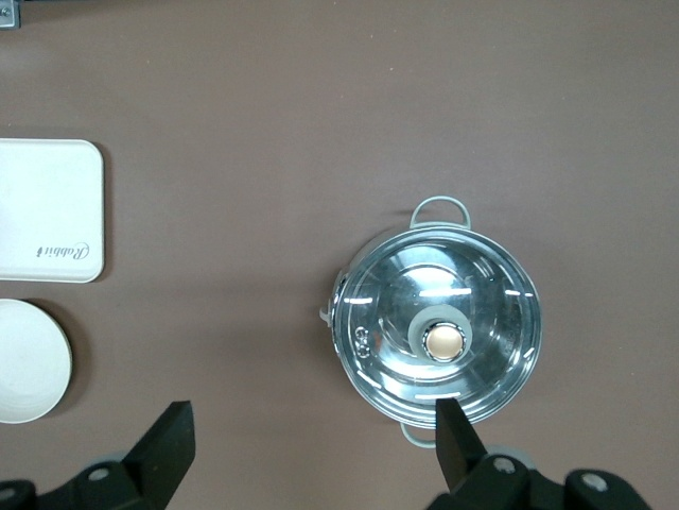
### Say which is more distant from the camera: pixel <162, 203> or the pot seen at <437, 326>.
pixel <162, 203>

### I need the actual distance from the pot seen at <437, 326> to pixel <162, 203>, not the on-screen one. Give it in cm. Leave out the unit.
44.9

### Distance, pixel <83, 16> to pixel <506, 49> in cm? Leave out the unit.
63.1

